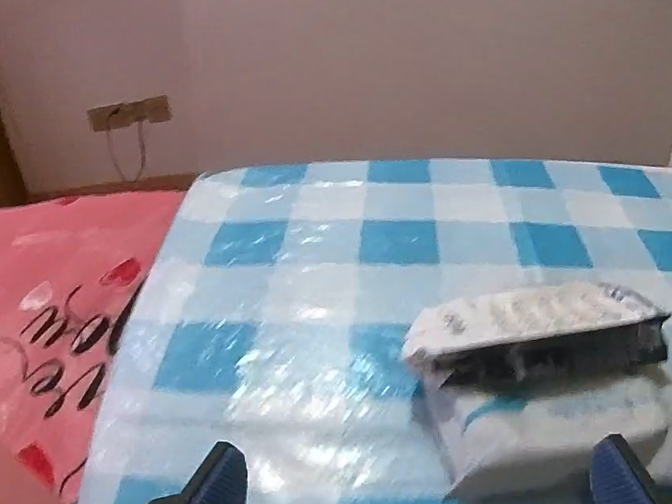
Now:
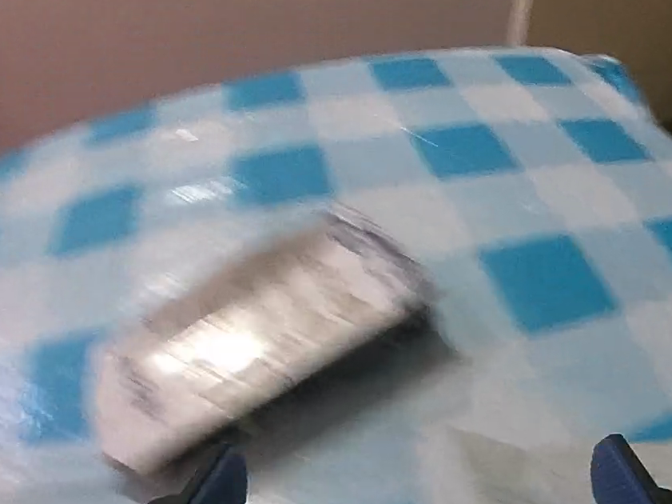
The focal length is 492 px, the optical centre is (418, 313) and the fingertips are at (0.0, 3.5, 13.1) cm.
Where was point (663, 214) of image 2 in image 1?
out of view
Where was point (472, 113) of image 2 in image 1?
out of view
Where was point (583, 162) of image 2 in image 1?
out of view
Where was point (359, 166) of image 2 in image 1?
[605, 250]
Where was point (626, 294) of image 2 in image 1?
out of view
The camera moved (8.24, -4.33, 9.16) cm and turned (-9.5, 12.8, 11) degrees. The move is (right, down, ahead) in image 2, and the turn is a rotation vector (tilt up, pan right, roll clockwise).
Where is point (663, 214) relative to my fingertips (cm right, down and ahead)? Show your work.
In image 1: out of view, so can't triangulate
Depth ≈ 27.7 cm
Right of the camera ≈ 15.4 cm
Down from the camera ≈ -6.2 cm
From the fingertips = (right, down, depth) - fingertips = (15.4, -6.2, 27.7) - (0.0, 3.5, 13.1) = (15.4, -9.7, 14.6) cm
Between the fingers? no
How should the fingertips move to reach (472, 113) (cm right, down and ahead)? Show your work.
In image 1: out of view, so can't triangulate
Depth ≈ 32.8 cm
Right of the camera ≈ 3.9 cm
Down from the camera ≈ -14.2 cm
From the fingertips = (right, down, depth) - fingertips = (3.9, -14.2, 32.8) - (0.0, 3.5, 13.1) = (3.9, -17.7, 19.7) cm
Between the fingers? no
